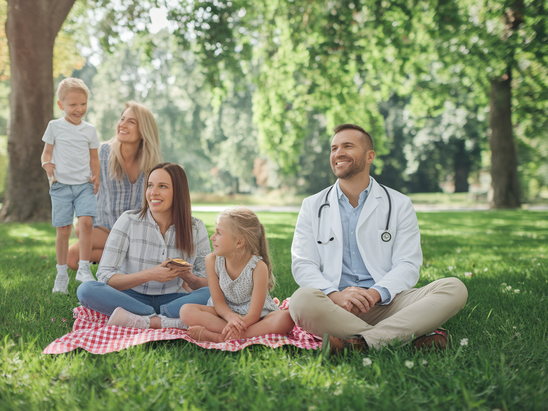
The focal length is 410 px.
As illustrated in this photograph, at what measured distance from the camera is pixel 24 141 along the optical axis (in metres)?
10.5

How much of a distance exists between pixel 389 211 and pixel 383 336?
1016 mm

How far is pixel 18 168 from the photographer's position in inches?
413

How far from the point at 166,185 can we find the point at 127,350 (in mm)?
1454

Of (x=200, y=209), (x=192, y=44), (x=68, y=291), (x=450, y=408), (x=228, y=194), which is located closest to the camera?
(x=450, y=408)

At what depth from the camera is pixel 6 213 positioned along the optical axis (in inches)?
429

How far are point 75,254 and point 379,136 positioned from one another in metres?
15.7

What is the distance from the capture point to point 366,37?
489 inches

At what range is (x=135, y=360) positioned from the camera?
2455 mm

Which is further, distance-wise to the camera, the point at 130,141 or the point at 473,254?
the point at 473,254

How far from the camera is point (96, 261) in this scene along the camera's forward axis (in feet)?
16.4

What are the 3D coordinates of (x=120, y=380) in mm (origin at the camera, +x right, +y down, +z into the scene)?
(-839, 957, 2218)

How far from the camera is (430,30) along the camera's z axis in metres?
10.7

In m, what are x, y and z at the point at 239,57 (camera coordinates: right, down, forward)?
(-1.08, -4.59, 12.72)

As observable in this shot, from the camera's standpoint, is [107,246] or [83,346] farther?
[107,246]

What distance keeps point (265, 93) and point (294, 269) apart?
13.0 metres

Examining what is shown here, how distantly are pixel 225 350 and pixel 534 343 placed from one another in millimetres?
2111

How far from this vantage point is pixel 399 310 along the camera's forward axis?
2.96 meters

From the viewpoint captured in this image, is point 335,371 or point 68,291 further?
point 68,291

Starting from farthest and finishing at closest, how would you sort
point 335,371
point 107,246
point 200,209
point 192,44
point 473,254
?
point 200,209, point 192,44, point 473,254, point 107,246, point 335,371

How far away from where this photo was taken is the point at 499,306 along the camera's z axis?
382 cm

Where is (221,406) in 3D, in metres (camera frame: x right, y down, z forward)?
(-0.26, 1.00, 2.04)

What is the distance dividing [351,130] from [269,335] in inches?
68.8
